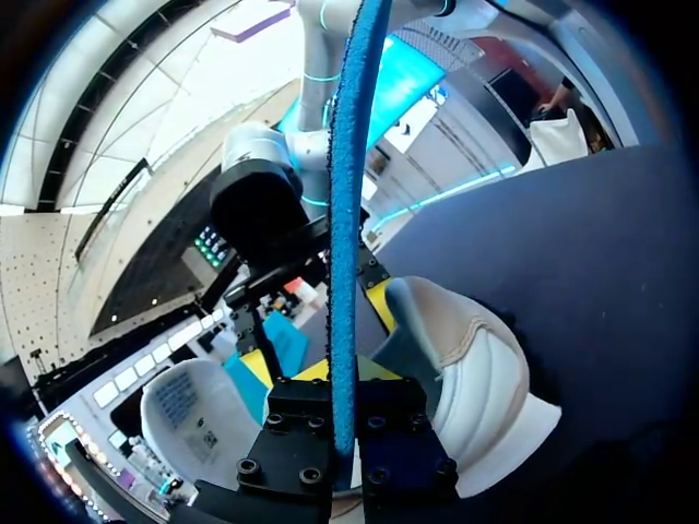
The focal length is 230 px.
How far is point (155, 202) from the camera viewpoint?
416.6 centimetres

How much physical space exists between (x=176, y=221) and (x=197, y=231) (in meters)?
0.954

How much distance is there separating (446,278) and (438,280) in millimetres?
19

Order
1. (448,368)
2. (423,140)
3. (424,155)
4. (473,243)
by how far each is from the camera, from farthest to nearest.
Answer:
(424,155) > (423,140) > (473,243) > (448,368)

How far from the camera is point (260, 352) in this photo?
6.08 inches

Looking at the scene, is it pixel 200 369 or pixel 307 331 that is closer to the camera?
pixel 200 369

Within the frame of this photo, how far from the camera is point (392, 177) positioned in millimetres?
4967

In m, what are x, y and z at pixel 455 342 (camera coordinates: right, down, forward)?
(0.038, 0.026, 0.071)

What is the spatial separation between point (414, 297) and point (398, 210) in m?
5.728

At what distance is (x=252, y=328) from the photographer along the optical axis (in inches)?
6.48

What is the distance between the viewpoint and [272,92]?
14.004ft

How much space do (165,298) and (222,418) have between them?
26.718 feet

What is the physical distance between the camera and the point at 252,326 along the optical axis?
0.166 metres

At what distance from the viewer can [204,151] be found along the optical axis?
14.233 feet

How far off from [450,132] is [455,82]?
6.632 ft

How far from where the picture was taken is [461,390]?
0.062 metres

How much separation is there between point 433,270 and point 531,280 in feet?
0.724

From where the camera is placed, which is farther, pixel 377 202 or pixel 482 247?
pixel 377 202

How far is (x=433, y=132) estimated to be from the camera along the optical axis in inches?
125.88

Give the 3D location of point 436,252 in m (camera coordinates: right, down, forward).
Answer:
(0.177, -0.029, 0.437)

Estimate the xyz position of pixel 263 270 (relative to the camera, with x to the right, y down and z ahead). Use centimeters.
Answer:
(-7.1, 0.2, 18.8)

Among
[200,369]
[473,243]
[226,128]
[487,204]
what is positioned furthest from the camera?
[226,128]

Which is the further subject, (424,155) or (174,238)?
(174,238)
